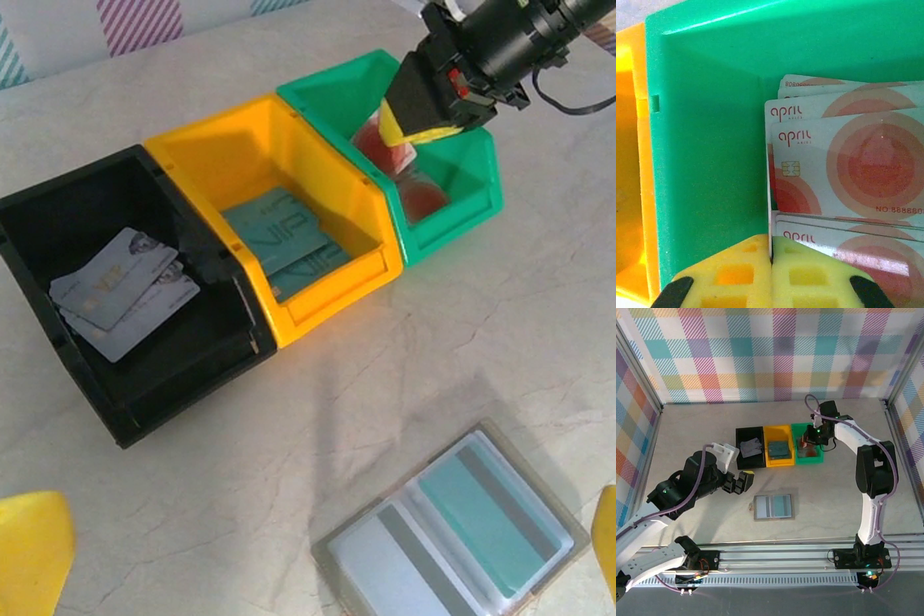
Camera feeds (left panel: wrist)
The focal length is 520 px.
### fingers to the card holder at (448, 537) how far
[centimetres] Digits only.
27.2

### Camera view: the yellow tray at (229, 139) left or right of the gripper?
left

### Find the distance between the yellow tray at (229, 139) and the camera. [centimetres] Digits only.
42.6

